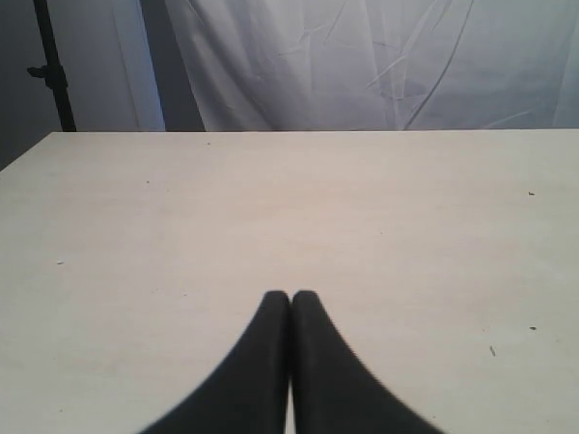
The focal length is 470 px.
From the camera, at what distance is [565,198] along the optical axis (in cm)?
49.2

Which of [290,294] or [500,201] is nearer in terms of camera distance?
[290,294]

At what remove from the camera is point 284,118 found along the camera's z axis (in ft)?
2.581

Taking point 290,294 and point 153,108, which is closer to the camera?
point 290,294

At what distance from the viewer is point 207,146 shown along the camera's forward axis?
0.614 metres

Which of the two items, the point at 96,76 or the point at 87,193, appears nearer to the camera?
the point at 87,193

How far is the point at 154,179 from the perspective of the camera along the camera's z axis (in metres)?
0.542

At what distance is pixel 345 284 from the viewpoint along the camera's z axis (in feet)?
1.283

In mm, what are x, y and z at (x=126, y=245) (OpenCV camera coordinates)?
(-150, 26, 439)

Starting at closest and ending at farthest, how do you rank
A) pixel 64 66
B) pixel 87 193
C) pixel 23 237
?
pixel 23 237, pixel 87 193, pixel 64 66

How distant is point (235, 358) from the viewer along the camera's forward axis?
0.280ft

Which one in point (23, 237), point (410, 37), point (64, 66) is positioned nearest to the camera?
point (23, 237)

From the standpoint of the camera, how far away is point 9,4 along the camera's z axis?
2.432ft

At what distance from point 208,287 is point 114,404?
112 millimetres

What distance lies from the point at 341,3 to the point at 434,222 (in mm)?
383

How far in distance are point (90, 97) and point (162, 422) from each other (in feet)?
2.908

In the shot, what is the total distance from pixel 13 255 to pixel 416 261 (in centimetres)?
35.7

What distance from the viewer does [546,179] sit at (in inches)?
20.64

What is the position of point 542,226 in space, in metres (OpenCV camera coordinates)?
(0.238, 0.008, 0.453)

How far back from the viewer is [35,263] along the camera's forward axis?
42.1 centimetres

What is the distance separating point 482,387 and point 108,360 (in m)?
0.249

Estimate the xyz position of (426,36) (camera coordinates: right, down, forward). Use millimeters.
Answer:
(200, -265, 690)

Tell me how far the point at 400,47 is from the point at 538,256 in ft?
1.333
